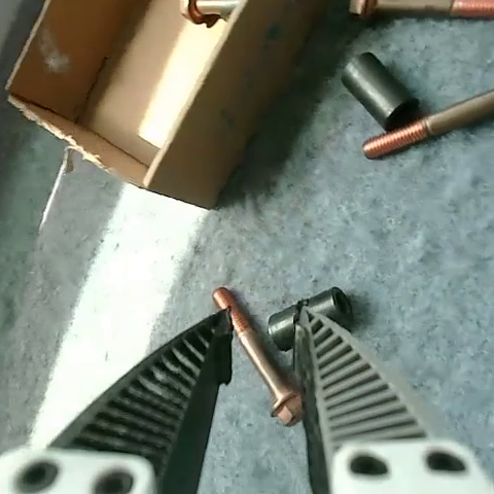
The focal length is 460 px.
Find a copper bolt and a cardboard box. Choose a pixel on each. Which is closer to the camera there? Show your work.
Copper bolt: pixel (286, 407), depth ≈ 20.0 cm
Cardboard box: pixel (155, 95), depth ≈ 29.4 cm
Depths: 20.0 < 29.4
Closer: copper bolt
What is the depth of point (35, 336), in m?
0.325
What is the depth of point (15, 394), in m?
0.328
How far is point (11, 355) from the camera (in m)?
0.337
